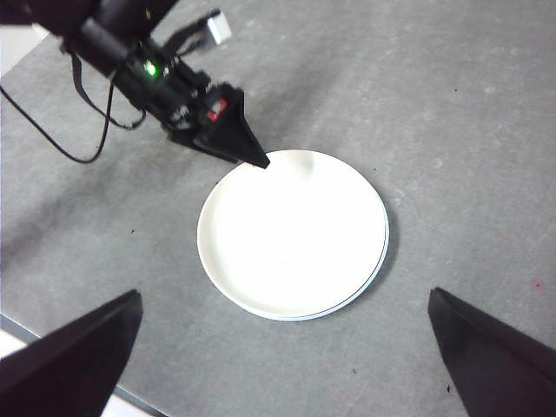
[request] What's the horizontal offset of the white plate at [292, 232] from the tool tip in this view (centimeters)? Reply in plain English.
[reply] Best guess: 0.8 cm to the right.
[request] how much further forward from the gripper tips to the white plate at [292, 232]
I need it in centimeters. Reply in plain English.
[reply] Close to 30.7 cm.
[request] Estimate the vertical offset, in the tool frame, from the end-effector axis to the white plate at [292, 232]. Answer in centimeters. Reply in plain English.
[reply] Go 11.9 cm down.
